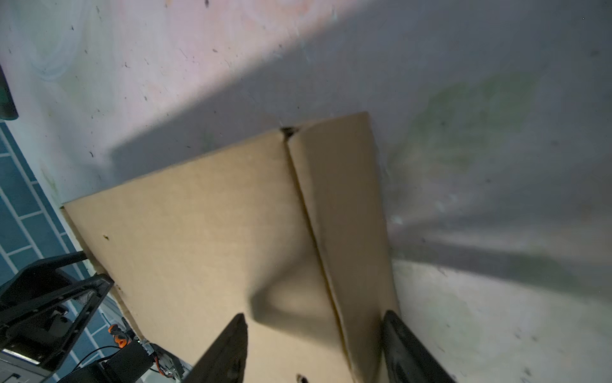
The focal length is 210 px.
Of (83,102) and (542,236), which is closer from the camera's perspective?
(542,236)

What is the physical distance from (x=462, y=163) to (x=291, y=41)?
0.300 ft

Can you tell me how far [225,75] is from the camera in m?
0.128

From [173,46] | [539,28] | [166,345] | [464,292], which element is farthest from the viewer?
[166,345]

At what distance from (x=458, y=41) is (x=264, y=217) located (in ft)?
0.290

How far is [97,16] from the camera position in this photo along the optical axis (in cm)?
16.9

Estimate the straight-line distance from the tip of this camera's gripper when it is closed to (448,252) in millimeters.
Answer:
70

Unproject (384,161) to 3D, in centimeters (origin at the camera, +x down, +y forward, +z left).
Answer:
(-1.6, 10.0, -3.5)

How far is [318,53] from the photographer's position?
9.9 centimetres

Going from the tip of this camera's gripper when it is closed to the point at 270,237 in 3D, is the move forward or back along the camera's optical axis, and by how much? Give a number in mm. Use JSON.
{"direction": "back", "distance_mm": 20}

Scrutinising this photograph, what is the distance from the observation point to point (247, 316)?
105 millimetres

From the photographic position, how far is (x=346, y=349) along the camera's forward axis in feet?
0.248

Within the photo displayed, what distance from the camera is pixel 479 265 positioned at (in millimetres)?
96

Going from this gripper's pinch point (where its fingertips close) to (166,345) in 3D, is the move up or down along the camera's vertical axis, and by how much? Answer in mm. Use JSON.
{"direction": "down", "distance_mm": 91}

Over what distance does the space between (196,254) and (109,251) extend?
16.2cm

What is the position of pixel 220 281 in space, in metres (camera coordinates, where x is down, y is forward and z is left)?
(0.038, 0.105, 0.043)

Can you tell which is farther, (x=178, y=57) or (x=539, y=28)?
(x=178, y=57)

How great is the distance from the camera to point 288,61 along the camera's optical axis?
0.107m

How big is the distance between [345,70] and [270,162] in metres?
0.060

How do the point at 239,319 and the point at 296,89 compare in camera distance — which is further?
the point at 296,89

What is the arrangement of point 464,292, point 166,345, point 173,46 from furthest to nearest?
1. point 166,345
2. point 173,46
3. point 464,292

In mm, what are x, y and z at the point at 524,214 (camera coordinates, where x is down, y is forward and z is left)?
(6, 82, -82)

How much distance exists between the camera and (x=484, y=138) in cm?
8.0

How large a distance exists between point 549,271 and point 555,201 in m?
0.027

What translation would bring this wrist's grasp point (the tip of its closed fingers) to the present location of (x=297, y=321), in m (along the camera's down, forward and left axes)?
(-0.006, -0.010, 0.005)

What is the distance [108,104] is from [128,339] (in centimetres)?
46.4

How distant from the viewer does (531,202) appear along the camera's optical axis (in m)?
0.080
